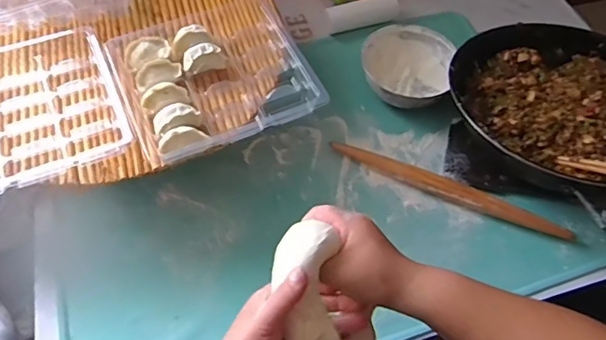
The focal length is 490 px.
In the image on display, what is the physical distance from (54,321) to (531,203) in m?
0.608

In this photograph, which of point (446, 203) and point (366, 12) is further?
point (366, 12)

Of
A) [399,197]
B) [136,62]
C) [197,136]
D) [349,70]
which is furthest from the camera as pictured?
[349,70]

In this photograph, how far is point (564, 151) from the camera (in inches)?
22.94

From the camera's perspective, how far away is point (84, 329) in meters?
0.554

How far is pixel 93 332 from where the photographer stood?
55.2cm

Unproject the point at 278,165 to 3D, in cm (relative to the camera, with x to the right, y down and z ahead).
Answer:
(-3.3, -0.5, 67.6)

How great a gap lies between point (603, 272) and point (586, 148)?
0.504 feet

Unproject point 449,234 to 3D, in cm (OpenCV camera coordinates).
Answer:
(18.5, 8.2, 61.0)

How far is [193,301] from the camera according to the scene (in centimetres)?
57.2

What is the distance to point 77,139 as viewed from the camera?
0.551 m

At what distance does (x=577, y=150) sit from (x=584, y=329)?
27.0cm

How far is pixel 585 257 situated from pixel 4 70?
74.4 cm

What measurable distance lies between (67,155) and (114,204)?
0.113m

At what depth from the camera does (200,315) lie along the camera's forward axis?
56.3 cm

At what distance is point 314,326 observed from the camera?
1.265 ft

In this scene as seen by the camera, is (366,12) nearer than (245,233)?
No

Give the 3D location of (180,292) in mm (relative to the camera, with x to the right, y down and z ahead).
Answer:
(-144, 145, 578)

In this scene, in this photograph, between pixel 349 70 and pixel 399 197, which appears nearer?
pixel 399 197

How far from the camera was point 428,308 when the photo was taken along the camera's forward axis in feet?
1.289

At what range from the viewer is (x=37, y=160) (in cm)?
53.3

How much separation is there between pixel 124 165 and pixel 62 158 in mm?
67

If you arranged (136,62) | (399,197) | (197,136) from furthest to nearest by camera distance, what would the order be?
(399,197)
(136,62)
(197,136)
